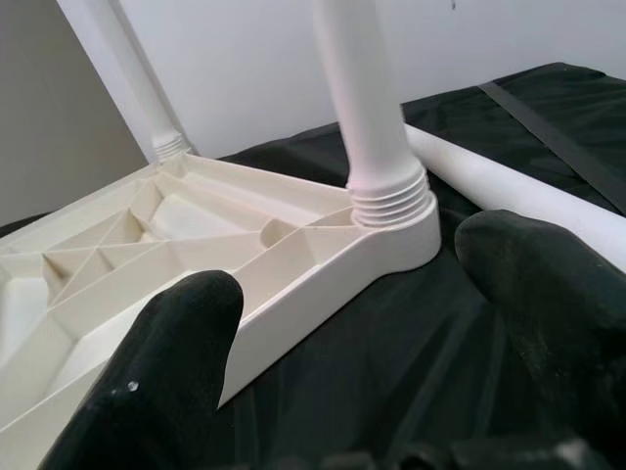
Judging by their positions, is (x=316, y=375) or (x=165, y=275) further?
(x=165, y=275)

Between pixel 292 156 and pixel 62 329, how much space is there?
0.294 metres

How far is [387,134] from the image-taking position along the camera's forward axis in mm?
204

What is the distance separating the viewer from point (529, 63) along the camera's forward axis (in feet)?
1.493

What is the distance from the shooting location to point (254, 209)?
0.346m

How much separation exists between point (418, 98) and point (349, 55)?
33.3 cm

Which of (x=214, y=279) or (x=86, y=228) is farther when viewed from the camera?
(x=86, y=228)

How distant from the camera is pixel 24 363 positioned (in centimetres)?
22.6

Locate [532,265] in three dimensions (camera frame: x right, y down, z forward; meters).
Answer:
(0.041, 0.007, 0.073)

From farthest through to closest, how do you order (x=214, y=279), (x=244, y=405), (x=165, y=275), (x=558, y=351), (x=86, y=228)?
(x=86, y=228), (x=165, y=275), (x=244, y=405), (x=214, y=279), (x=558, y=351)

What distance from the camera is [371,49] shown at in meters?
0.184

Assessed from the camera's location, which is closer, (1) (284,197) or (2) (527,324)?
(2) (527,324)

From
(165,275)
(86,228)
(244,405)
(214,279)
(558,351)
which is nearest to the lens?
(558,351)

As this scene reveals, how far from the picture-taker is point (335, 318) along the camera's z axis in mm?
212

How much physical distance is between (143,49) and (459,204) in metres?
0.459

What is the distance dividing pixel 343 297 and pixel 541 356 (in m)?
0.149

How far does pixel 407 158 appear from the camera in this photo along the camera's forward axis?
21.4 centimetres

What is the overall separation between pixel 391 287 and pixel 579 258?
0.503 feet

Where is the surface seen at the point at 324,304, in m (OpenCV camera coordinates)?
(0.006, 0.039, 0.209)

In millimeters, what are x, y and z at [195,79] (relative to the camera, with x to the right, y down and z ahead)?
(-157, -199, 522)

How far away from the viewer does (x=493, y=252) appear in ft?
0.281

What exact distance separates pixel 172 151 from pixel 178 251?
0.972 feet

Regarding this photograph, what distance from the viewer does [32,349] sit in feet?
0.767
